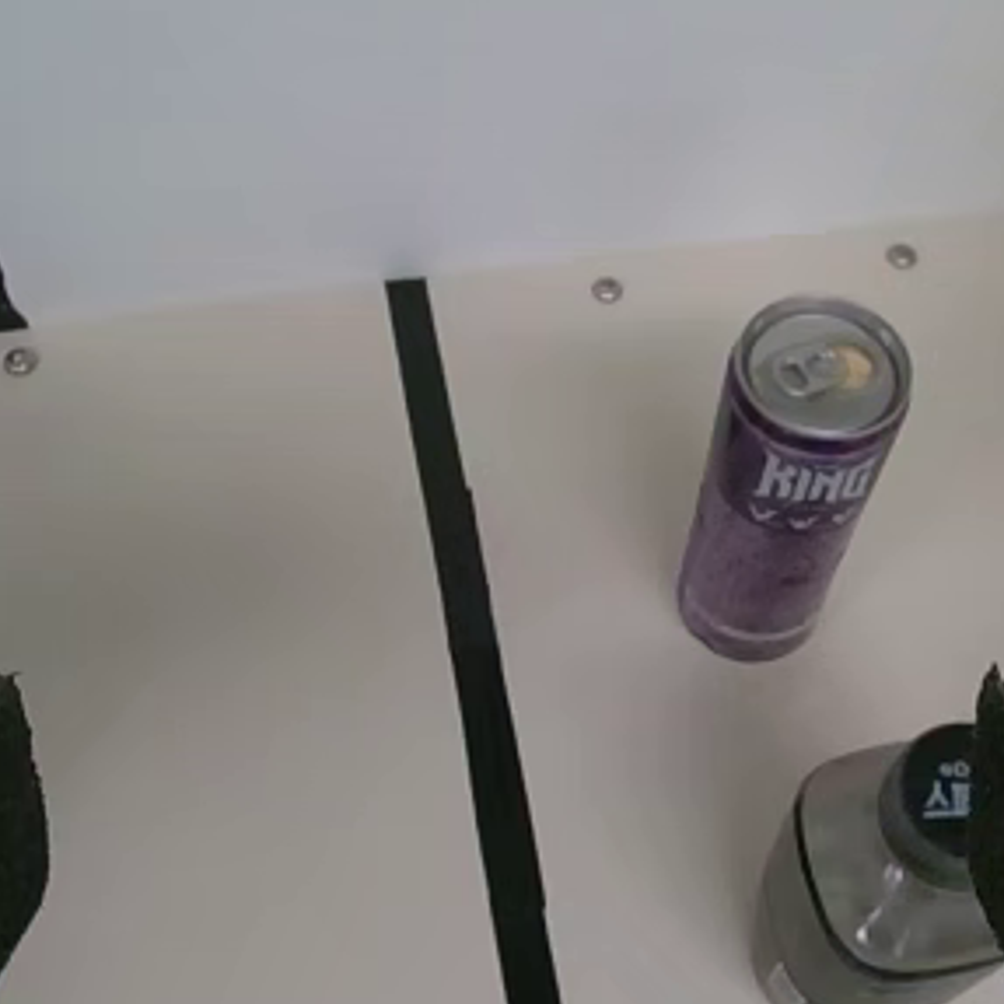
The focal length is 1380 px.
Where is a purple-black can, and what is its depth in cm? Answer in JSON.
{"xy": [816, 397], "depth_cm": 41.2}
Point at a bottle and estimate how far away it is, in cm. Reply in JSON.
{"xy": [869, 914], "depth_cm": 36.4}
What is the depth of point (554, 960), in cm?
48.2
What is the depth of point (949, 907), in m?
0.355
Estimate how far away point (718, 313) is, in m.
0.616
